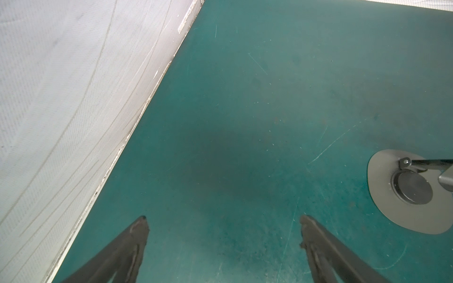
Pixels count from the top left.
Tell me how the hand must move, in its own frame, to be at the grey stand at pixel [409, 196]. 203 mm to the right; 43 mm down; 64 mm forward
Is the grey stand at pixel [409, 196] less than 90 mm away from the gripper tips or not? No
